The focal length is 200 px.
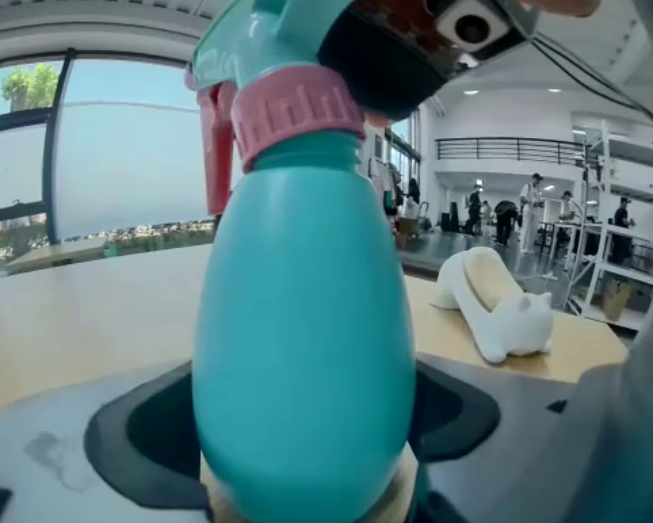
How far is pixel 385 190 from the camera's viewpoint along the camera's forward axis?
135.20 inches

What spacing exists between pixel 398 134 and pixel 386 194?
310.8 centimetres

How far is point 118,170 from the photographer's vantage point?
1.26 meters

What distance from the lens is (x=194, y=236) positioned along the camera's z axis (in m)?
2.01

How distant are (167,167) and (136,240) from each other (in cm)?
82.8

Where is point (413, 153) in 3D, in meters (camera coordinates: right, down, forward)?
(2.933, -3.501, 6.092)

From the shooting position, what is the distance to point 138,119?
4.136ft

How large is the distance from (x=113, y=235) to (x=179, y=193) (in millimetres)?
816

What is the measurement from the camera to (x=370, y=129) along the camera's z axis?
3.56m

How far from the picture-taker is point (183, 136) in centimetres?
164.1

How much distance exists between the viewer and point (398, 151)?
528.5cm

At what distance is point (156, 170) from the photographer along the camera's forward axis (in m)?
1.54

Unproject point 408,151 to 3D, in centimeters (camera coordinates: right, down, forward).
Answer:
(260.0, -338.7, 574.9)

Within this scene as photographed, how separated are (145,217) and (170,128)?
38.46 inches

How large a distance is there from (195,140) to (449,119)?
853.2 centimetres

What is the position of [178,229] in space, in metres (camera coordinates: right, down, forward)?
(-1.595, -0.343, 1.860)

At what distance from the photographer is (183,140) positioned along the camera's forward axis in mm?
1654
